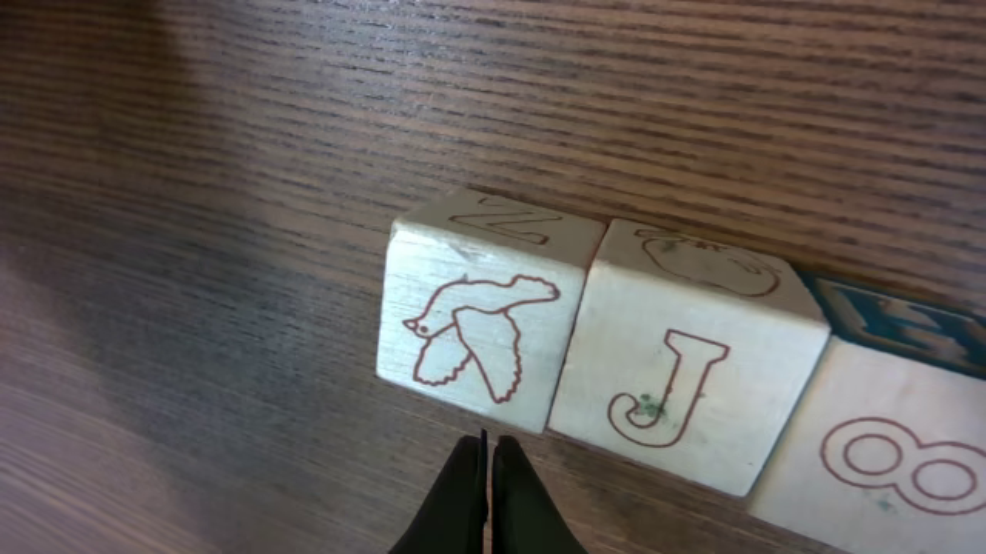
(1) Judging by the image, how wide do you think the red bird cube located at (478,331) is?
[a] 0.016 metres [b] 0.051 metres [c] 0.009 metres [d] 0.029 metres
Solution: [d] 0.029 metres
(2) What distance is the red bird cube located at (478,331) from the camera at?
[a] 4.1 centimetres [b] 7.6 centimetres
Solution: [b] 7.6 centimetres
